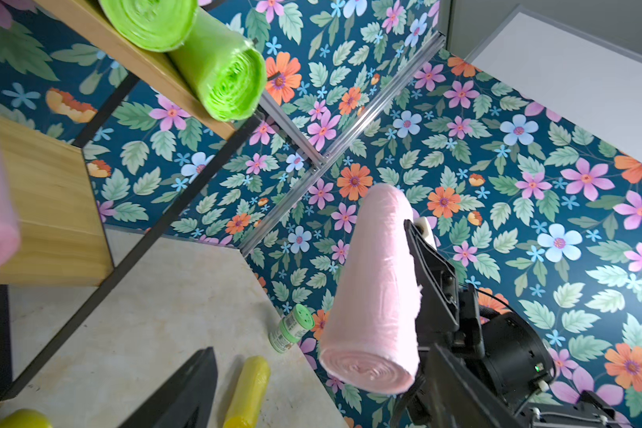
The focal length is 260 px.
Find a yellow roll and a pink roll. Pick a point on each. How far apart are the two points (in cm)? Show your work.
Yellow roll: at (242, 413), depth ≈ 42.2 cm
Pink roll: at (369, 343), depth ≈ 12.3 cm
Offset in the image plane ≈ 28.8 cm
Depth offset = 42.2 - 12.3 = 29.9 cm
Total distance = sqrt(offset in the image plane^2 + depth offset^2) = sqrt(28.8^2 + 29.9^2) = 41.5 cm
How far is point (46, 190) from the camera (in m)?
0.26
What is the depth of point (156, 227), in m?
0.23
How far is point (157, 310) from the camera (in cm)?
48.9
